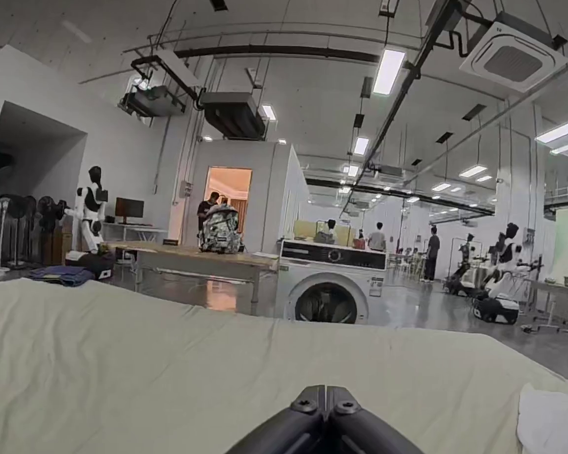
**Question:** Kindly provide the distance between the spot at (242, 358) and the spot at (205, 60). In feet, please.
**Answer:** 23.2

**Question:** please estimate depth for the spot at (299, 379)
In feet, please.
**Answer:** 1.7

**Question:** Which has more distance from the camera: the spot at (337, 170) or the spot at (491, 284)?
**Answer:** spot at (337, 170)

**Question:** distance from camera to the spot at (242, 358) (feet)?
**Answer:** 2.0

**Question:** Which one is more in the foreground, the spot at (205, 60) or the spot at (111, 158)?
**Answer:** spot at (111, 158)

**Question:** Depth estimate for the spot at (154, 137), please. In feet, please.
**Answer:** 20.5

